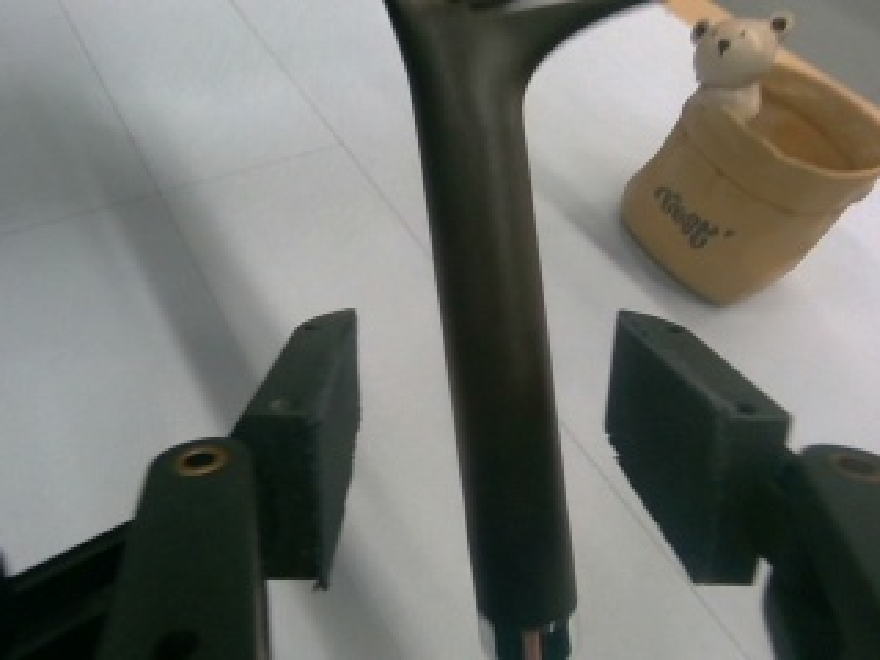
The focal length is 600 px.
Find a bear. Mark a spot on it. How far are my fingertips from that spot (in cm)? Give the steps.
Where the fingertips would meet: at (478, 364), depth ≈ 11.2 cm
Bear: at (738, 42), depth ≈ 21.3 cm
Ahead = object depth - fingertip depth = 21.3 - 11.2 = 10.1 cm
Right of the fingertips ≈ 10.2 cm
Down from the fingertips ≈ -10.9 cm
Distance = √(ahead² + right² + down²) = √(10.1² + 10.2² + (-10.9)²) = 18.0 cm
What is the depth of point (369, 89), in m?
0.338
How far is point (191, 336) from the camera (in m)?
0.228
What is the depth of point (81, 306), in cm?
23.0
